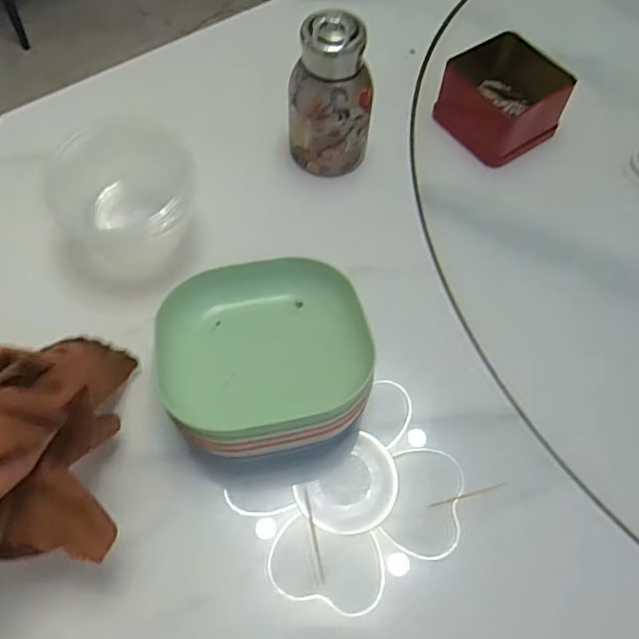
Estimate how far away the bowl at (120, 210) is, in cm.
47.7
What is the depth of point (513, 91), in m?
0.54
